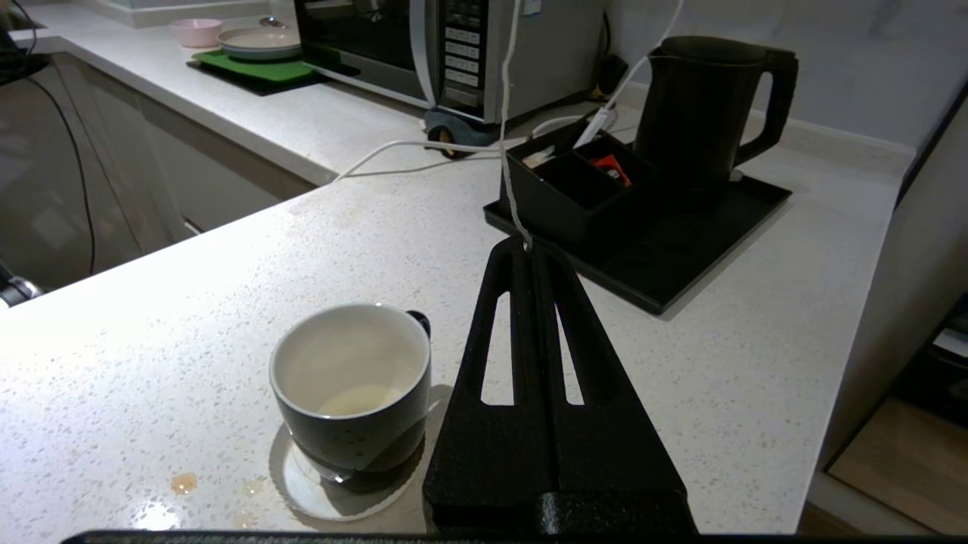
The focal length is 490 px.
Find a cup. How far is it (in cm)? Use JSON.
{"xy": [351, 357], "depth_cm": 32.3}
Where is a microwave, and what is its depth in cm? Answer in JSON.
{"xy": [418, 50], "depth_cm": 74.0}
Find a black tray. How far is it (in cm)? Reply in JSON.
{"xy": [684, 239], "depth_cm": 56.7}
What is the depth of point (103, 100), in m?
1.260
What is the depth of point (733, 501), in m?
0.324
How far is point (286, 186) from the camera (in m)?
0.829
